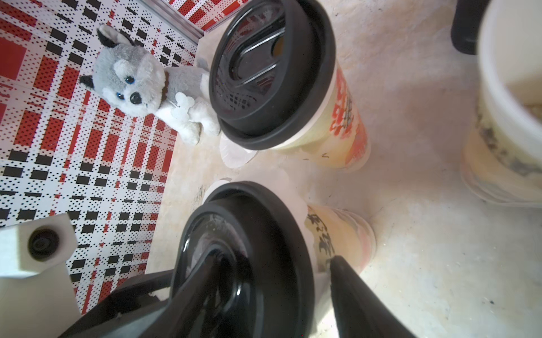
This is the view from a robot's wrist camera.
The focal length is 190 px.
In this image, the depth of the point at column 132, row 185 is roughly 54.2 cm.
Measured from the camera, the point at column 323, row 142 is 13.7 cm away.
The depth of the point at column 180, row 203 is 43.1 cm.
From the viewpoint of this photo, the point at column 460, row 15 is 16.9 cm away.
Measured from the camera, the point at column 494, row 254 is 15.2 cm away.
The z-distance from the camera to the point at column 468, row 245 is 16.1 cm.
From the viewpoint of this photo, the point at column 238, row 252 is 7.4 cm away.
